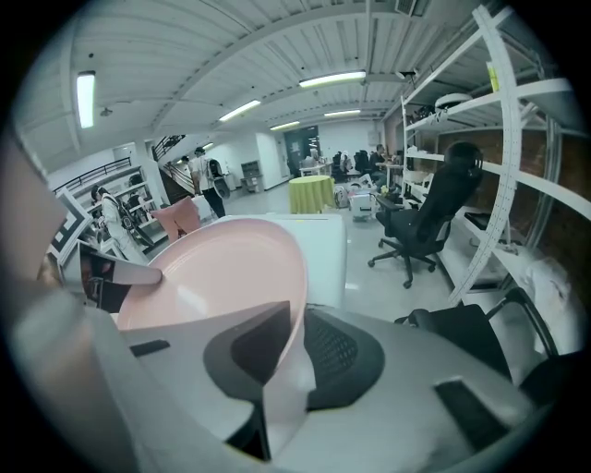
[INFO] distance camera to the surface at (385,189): 7.0 ft.
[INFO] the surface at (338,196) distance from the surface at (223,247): 9.1 ft.
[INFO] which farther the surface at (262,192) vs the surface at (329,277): The surface at (262,192).
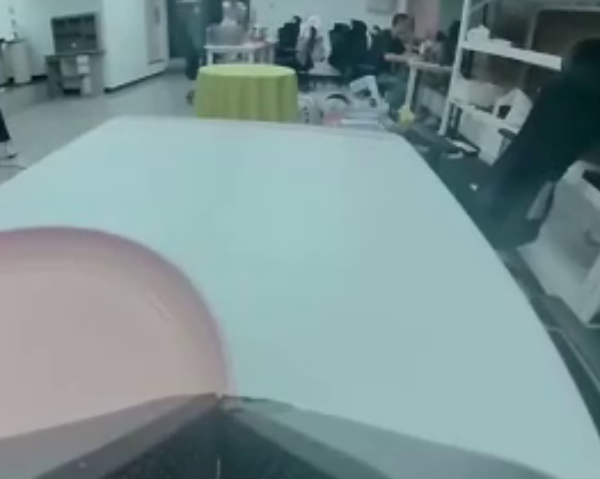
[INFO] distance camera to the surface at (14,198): 1.1 ft.
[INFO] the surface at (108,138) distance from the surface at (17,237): 1.6 ft.
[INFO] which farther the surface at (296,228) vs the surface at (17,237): The surface at (296,228).
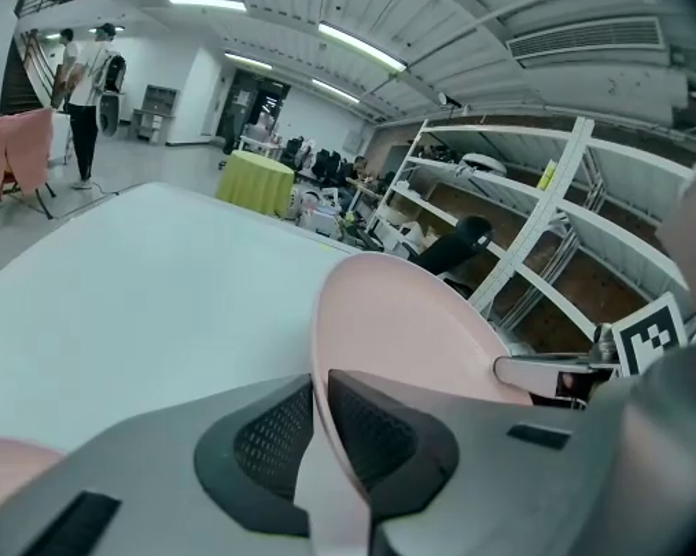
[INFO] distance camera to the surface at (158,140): 9.3 ft.
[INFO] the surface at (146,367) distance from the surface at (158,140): 18.6 ft.
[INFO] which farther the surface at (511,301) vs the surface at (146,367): The surface at (511,301).
